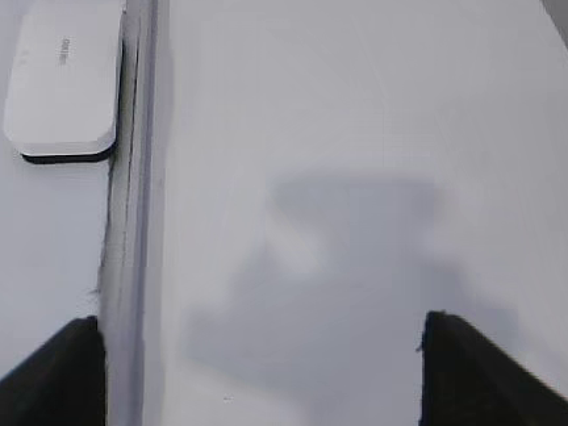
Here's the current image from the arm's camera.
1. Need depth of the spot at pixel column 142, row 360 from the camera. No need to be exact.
30 centimetres
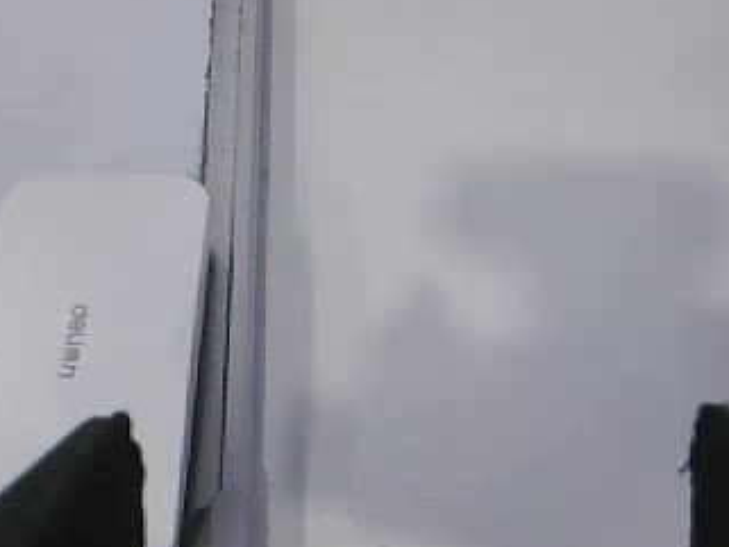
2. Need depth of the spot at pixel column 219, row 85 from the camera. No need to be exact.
39 centimetres
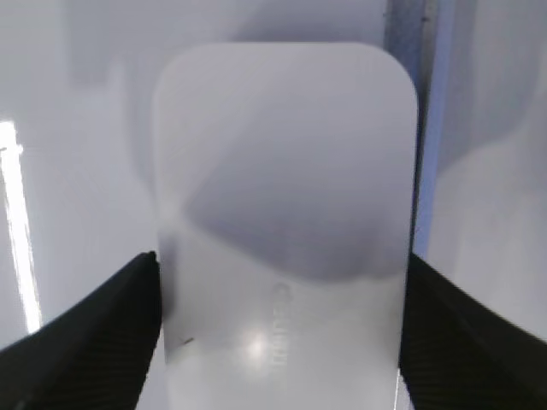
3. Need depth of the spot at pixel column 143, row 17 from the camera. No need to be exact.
12 centimetres
